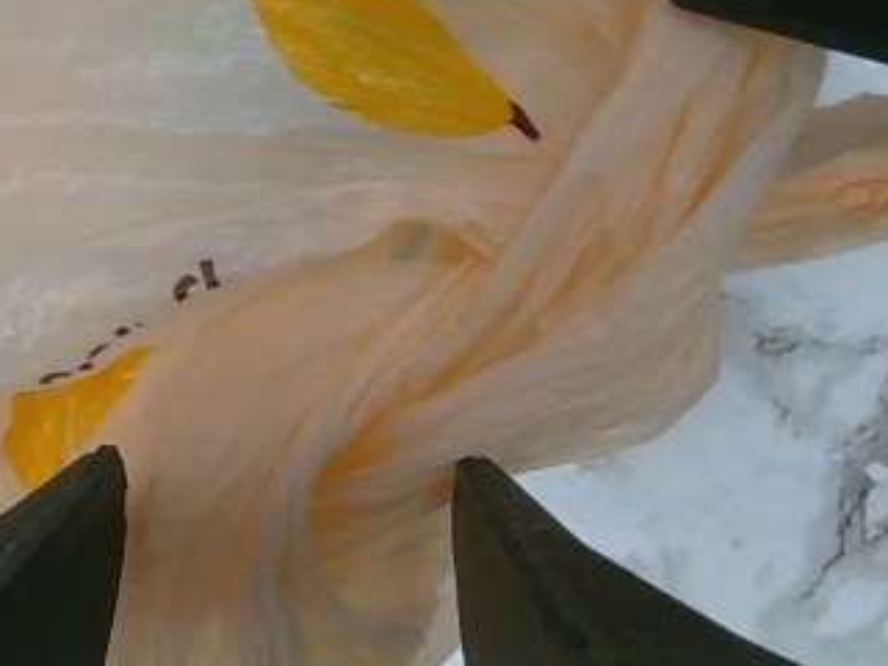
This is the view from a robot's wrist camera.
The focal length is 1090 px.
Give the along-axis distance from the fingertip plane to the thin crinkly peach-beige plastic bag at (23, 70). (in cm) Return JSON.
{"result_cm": 4.2}

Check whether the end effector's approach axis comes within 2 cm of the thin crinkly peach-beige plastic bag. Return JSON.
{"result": false}

